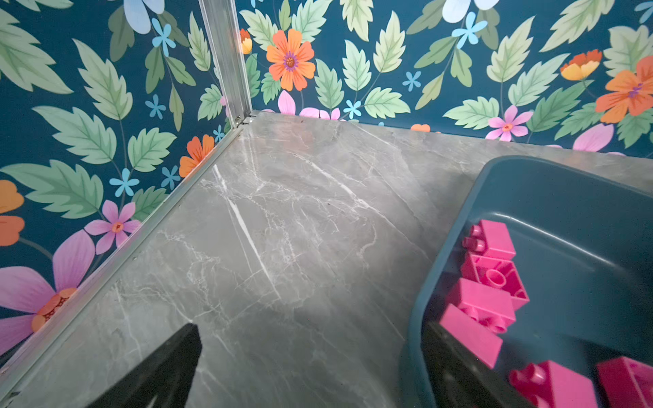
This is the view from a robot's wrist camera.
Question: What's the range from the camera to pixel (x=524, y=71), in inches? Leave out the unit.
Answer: 13

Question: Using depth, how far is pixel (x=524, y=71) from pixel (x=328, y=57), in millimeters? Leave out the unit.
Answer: 283

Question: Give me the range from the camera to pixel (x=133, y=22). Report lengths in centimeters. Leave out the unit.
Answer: 26

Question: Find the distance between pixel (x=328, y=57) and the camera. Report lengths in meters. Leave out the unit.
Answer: 0.37

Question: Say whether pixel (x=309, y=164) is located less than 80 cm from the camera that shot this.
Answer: Yes

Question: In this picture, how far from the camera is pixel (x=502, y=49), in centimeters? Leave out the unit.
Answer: 31

